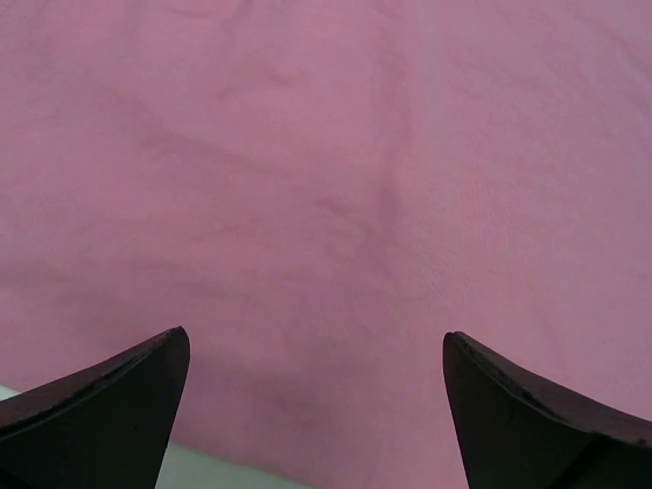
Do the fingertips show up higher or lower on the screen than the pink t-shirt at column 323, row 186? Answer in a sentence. The fingertips are lower in the camera image.
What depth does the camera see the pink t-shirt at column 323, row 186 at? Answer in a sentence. The distance between the lens and the pink t-shirt is 23.3 cm.
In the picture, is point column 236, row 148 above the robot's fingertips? Yes.
